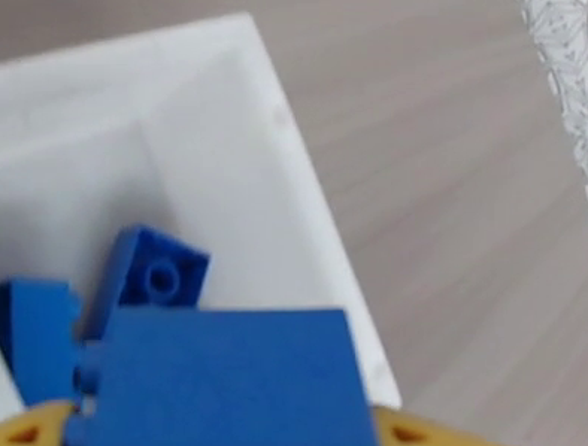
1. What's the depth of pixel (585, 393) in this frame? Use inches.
Looks like 17.5 inches.
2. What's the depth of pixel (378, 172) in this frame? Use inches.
Looks like 13.0 inches.
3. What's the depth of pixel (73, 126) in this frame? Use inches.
Looks like 8.2 inches.
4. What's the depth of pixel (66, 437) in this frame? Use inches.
Looks like 3.0 inches.
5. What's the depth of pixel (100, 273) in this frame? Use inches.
Looks like 8.9 inches.
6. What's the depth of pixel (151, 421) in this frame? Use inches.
Looks like 3.0 inches.
